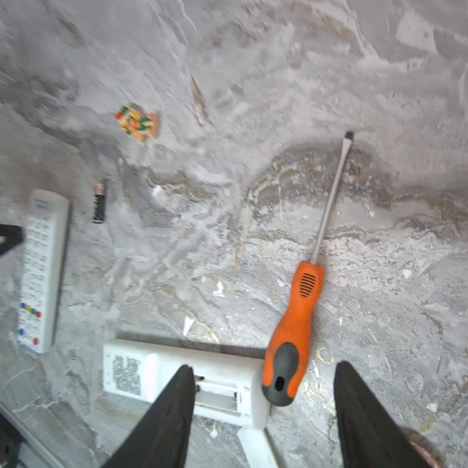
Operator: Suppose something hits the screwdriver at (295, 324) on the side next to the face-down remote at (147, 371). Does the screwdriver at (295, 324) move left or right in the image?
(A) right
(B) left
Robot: A
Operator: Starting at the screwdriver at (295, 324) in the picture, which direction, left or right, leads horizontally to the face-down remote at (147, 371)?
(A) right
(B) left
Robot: B
